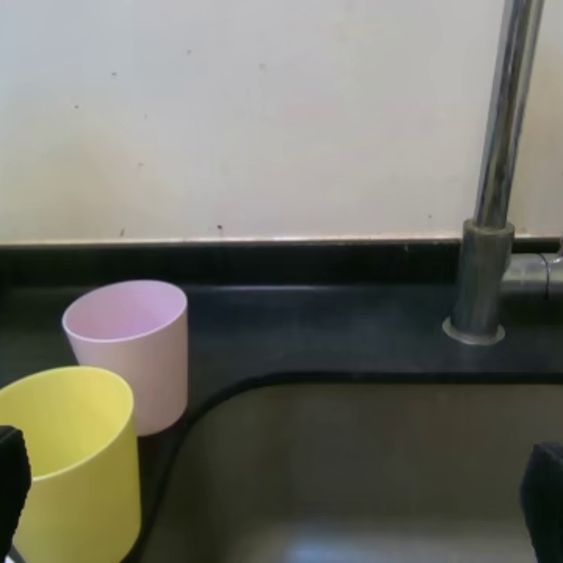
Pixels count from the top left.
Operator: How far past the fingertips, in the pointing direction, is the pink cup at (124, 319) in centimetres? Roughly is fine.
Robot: 22cm
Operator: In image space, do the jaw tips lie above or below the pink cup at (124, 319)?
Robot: Below
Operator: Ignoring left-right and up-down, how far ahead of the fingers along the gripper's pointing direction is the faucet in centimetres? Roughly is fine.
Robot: 27cm
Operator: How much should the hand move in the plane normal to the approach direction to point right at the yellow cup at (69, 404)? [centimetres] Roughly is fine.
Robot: 11cm to the left; 10cm down
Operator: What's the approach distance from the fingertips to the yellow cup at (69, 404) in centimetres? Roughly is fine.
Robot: 13cm
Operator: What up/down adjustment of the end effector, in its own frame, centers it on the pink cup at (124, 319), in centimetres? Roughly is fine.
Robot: 11cm down
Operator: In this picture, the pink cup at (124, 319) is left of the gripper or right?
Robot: Left
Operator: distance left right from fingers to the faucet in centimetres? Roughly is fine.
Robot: 16cm to the right
